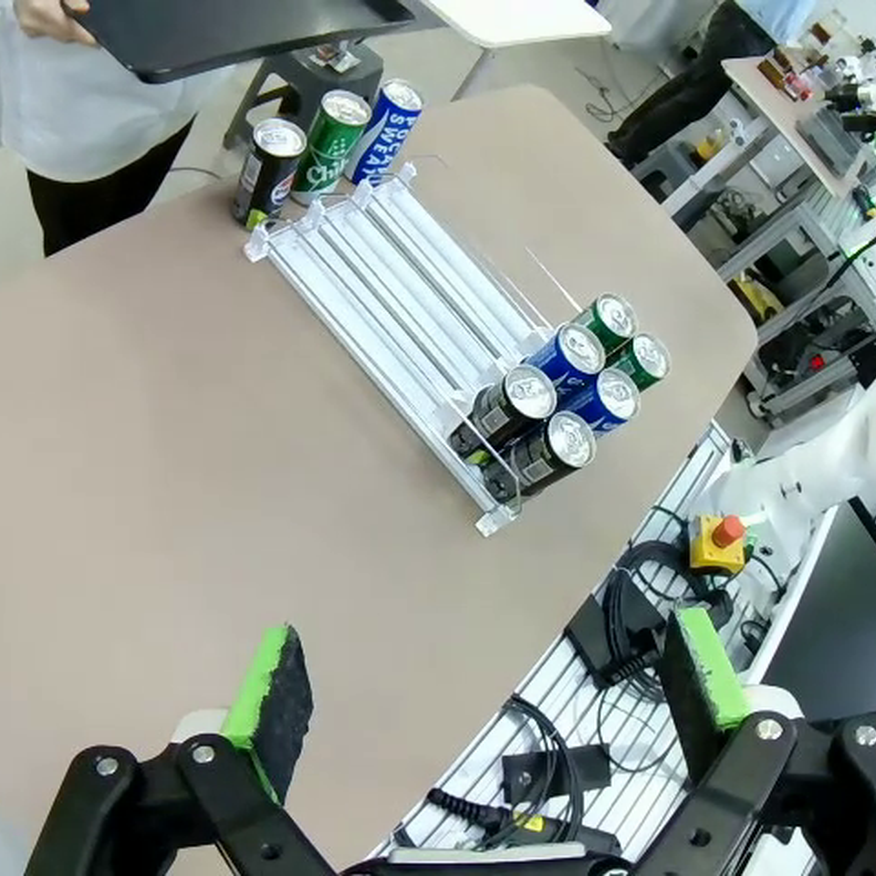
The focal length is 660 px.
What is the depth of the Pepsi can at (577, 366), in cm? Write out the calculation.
Real span ≈ 5.7 cm
Edges: (550, 339), (593, 382)
Span in pixels = √((593 − 550)² + (382 − 339)²) = 61 px
Distance from the camera = focal length × real span ÷ span in pixels = 660 × 5.7 ÷ 61 = 61.7 cm
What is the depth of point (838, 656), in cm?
94.2
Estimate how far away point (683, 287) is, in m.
0.972
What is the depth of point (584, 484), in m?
0.724
